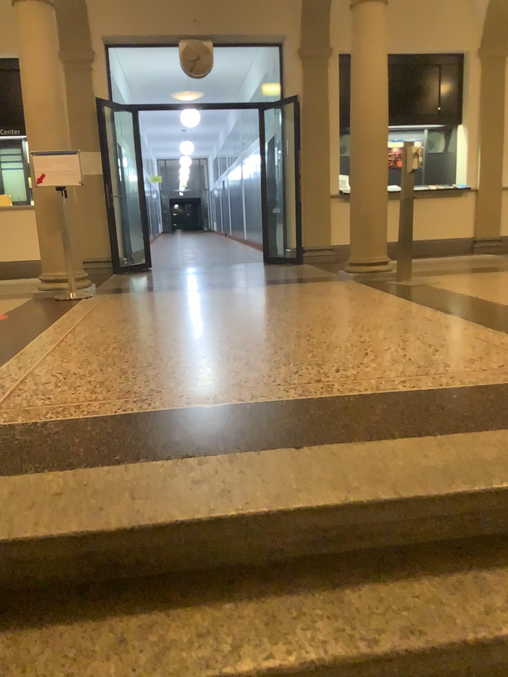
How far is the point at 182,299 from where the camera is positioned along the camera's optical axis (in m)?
4.74

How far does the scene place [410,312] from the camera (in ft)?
12.6

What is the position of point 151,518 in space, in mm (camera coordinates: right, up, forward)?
(-248, -456, 1363)

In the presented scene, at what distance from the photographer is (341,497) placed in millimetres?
1423

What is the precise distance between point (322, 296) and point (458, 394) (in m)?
2.54

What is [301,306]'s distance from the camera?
420 cm

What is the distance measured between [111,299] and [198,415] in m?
3.18

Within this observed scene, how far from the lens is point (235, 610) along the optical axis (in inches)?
48.8

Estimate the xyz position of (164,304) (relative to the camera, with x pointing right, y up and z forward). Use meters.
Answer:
(-0.72, 0.22, 4.55)

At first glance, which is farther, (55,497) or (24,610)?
(55,497)

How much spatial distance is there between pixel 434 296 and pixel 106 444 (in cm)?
324

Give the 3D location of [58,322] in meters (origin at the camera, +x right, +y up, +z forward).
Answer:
(-1.40, 0.06, 4.03)

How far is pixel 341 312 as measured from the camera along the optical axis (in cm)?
394

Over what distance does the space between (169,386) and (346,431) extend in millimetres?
870

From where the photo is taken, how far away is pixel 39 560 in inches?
54.4

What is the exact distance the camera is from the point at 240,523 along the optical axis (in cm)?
139

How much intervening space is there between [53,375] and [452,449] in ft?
6.04

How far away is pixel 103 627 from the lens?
1210 mm

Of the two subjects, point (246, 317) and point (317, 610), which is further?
point (246, 317)

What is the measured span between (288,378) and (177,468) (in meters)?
0.92

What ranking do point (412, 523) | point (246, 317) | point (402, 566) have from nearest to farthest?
point (402, 566)
point (412, 523)
point (246, 317)

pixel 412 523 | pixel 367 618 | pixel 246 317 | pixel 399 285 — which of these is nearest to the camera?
pixel 367 618

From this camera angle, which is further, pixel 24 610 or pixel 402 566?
pixel 402 566
